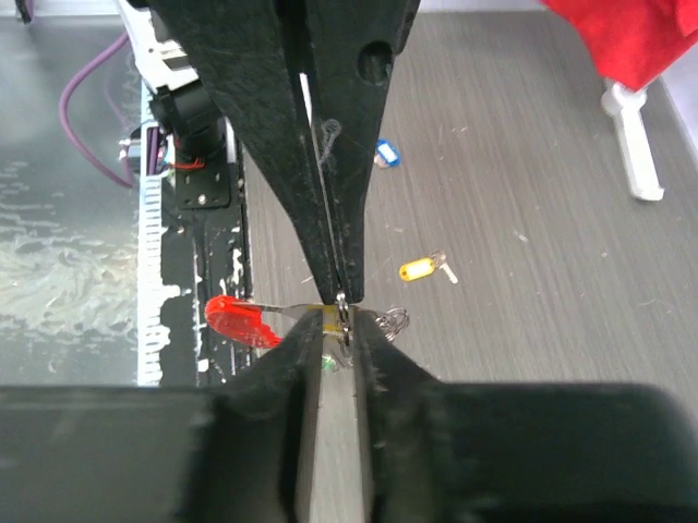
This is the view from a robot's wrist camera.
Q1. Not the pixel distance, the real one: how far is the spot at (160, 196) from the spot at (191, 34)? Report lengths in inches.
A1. 21.1 inches

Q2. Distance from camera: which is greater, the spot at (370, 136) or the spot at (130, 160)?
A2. the spot at (130, 160)

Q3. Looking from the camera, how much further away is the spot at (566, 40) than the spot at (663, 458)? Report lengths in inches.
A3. 27.7 inches

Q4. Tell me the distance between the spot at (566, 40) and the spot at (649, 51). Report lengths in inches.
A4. 10.9 inches

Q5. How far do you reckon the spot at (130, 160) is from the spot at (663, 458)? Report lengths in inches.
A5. 25.6 inches

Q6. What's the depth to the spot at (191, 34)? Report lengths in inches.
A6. 3.0 inches

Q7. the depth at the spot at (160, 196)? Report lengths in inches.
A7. 22.3 inches

